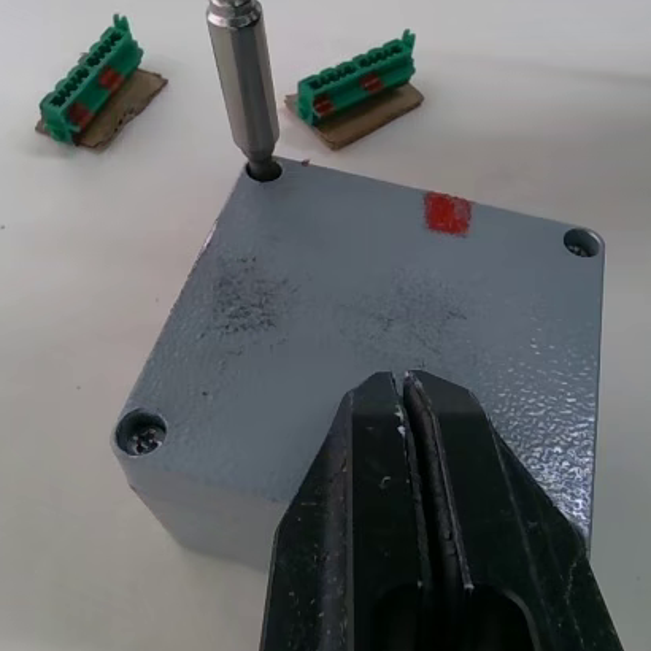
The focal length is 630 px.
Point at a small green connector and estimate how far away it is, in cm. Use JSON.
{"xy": [342, 86], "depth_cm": 20.0}
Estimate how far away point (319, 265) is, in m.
0.114
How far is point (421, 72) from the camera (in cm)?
22.9
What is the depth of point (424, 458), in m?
0.086
